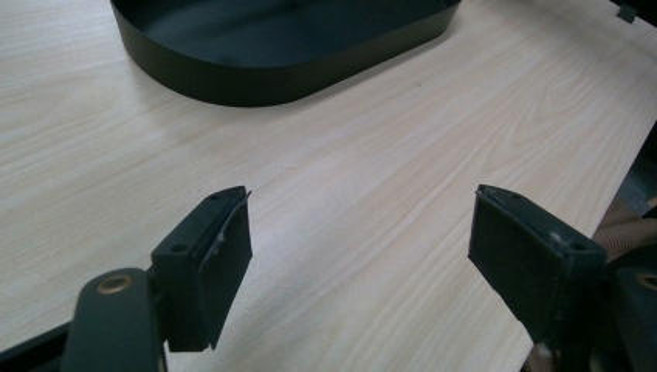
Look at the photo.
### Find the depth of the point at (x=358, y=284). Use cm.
About 15.7 centimeters

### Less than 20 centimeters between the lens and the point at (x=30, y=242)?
Yes

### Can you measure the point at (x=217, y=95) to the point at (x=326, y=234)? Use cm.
About 9.9 centimeters

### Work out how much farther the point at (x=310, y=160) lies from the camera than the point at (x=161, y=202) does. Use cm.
About 3.2 centimeters

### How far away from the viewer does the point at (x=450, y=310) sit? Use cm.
About 15.9 centimeters

